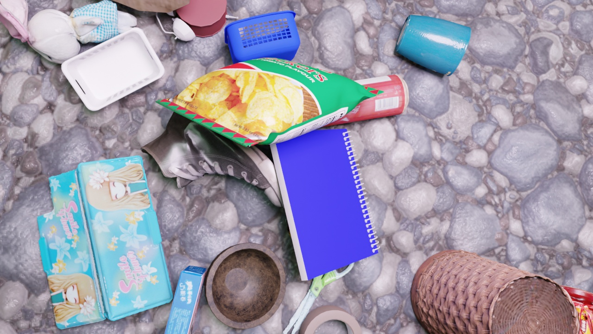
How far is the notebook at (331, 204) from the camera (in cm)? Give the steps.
Edge pixels: (305, 134), (341, 268)
Physical span ≈ 21.2 cm
Span in pixels = √((341 − 305)² + (268 − 134)²) = 139 px
Focal length ≈ 430 px
Distance = focal length × physical span / span in pixels = 430 × 21.2 / 139 = 65.6 cm
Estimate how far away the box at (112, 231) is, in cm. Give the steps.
Edge pixels: (84, 162), (116, 320)
Physical span ≈ 23.5 cm
Span in pixels = √((116 − 84)² + (320 − 162)²) = 161 px
Distance = focal length × physical span / span in pixels = 430 × 23.5 / 161 = 62.8 cm
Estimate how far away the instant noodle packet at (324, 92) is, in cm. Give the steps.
Edge pixels: (158, 102), (375, 90)
Physical span ≈ 30.3 cm
Span in pixels = √((375 − 158)² + (102 − 90)²) = 217 px
Distance = focal length × physical span / span in pixels = 430 × 30.3 / 217 = 60.0 cm
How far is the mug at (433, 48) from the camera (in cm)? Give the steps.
Edge pixels: (400, 31), (464, 54)
Physical span ≈ 11.7 cm
Span in pixels = √((464 − 400)² + (54 − 31)²) = 68 px
Distance = focal length × physical span / span in pixels = 430 × 11.7 / 68 = 74.0 cm
